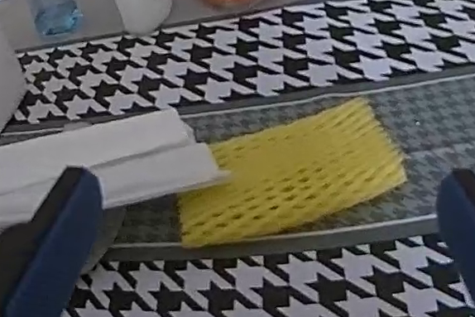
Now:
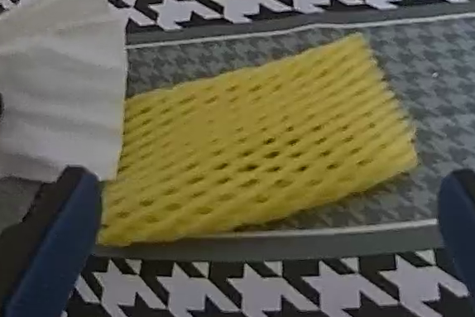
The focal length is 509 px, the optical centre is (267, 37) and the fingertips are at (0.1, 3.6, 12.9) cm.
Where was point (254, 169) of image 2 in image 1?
[292, 189]
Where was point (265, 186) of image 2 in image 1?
[301, 199]
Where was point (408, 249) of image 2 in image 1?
[403, 236]
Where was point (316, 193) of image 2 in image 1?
[336, 202]
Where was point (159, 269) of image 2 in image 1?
[226, 263]
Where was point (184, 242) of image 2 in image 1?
[244, 243]
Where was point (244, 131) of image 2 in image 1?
[283, 165]
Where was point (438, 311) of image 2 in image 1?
[428, 274]
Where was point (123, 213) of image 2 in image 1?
[200, 222]
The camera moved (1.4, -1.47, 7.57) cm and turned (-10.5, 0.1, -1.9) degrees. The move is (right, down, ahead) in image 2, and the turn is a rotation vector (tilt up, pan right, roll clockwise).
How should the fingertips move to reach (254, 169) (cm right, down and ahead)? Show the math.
In image 1: (292, 189)
Lens distortion: small
Without the rotation = (292, 189) rotated by (10.5, -0.1, 1.9) degrees = (287, 92)
Disparity in y = 92 - 169 = -77 px
Pixels from centre = 92 - 37 = 55 px
Depth = (focal length * move down - pixels from centre * move ahead) / disparity = (509 * (-1.47) - 55 * 7.57) / (-77) = (-748.23 - 416.35) / (-77) = -1164.58 / (-77) = 15.1 cm
Right of the camera = (x - centre x) * depth / focal length = (254 - 267) * 15.1 / 509 = -0.4 cm
Down from the camera = (y - centre y) * depth / focal length = (169 - 37) * 15.1 / 509 = 3.9 cm
From the fingertips = (right, down, depth) - fingertips = (-0.4, 3.9, 15.1) - (0.1, 3.6, 12.9) = (-0.5, 0.3, 2.2) cm
If I closed now, would that point be between the fingertips? no
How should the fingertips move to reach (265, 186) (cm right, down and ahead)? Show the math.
In image 1: (301, 199)
Lens distortion: small
Without the rotation = (301, 199) rotated by (10.5, -0.1, 1.9) degrees = (295, 102)
Disparity in y = 102 - 186 = -84 px
Pixels from centre = 102 - 37 = 65 px
Depth = (focal length * move down - pixels from centre * move ahead) / disparity = (509 * (-1.47) - 65 * 7.57) / (-84) = (-748.23 - 492.05) / (-84) = -1240.28 / (-84) = 14.8 cm
Right of the camera ≈ -0.1 cm
Down from the camera ≈ 4.5 cm
From the fingertips = (right, down, depth) - fingertips = (-0.1, 4.5, 14.8) - (0.1, 3.6, 12.9) = (-0.2, 0.9, 1.9) cm
If I closed now, would that point be between the fingertips? no
